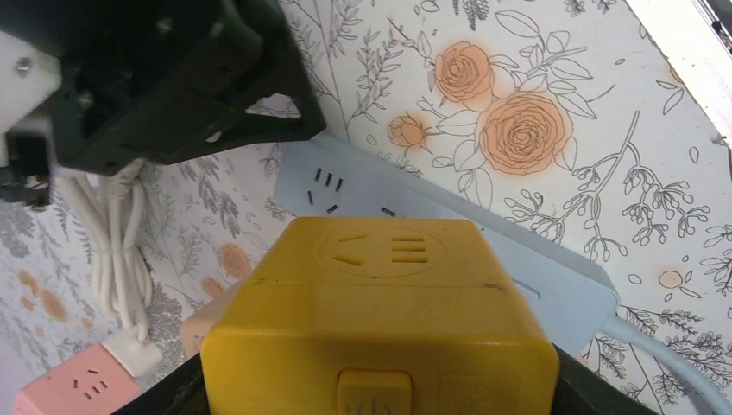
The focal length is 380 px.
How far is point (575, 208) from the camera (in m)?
0.18
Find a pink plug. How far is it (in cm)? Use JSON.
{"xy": [87, 386], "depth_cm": 30.3}
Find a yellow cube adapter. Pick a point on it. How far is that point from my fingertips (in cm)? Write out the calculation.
Where the fingertips would meet: at (374, 341), depth: about 9.5 cm
Yellow cube adapter: at (377, 323), depth: about 6.1 cm
Ahead = object depth - fingertip depth = 6.1 - 9.5 = -3.4 cm
Right of the fingertips: about 0.0 cm
Down from the fingertips: about -1.5 cm
Straight-line distance = sqrt(ahead^2 + right^2 + down^2) = sqrt((-3.4)^2 + 0.0^2 + (-1.5)^2) = 3.7 cm
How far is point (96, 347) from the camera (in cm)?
32.5
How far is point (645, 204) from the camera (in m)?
0.17
